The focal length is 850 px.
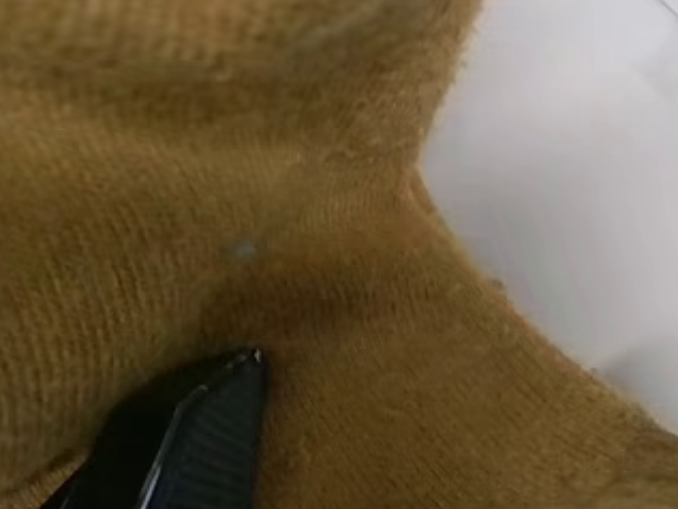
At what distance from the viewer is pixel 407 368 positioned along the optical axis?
10.5cm

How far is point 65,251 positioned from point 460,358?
0.177 ft

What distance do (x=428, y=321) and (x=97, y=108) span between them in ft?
0.179

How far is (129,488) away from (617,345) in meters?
0.087

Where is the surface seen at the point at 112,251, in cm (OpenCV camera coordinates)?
(-1.9, 0.0, 7.3)

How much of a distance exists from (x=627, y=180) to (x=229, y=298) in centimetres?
9.5

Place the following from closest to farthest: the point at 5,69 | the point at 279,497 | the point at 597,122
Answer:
the point at 5,69 → the point at 279,497 → the point at 597,122

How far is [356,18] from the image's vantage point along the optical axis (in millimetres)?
73

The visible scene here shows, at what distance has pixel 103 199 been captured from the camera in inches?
2.78

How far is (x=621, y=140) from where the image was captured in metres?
0.167

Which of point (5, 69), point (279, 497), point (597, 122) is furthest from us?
point (597, 122)

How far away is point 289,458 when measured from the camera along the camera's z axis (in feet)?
0.321

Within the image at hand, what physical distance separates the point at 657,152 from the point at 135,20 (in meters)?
0.132

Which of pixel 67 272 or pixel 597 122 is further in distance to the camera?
pixel 597 122

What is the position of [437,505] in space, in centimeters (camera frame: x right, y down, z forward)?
(1.1, 2.9, 9.5)

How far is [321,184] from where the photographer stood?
3.84 inches

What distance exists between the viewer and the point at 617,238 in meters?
0.148

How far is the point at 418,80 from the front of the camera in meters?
0.092

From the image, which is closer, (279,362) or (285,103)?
(285,103)

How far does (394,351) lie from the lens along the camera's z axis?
0.106 metres

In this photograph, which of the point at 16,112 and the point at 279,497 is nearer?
the point at 16,112

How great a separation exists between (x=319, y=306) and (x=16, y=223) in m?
0.045

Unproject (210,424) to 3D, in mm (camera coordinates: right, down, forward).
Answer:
(-12, 16, 78)
